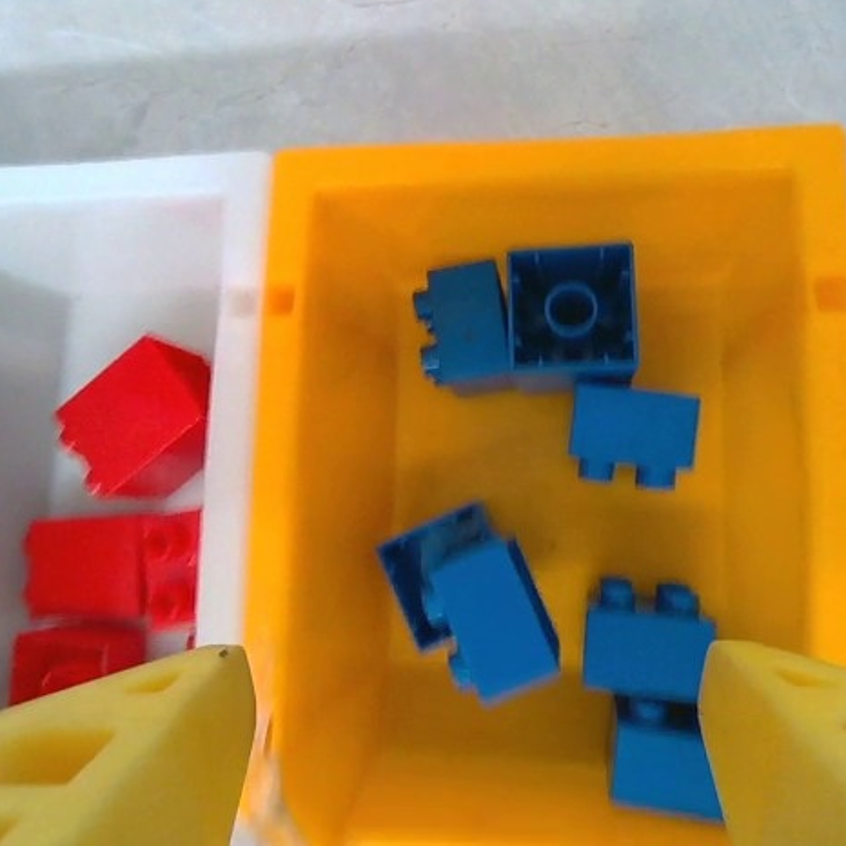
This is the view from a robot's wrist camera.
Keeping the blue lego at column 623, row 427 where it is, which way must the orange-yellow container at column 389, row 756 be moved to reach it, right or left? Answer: right
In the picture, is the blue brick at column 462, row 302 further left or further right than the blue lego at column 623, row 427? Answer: left
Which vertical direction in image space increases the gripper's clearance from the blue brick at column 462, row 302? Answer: down
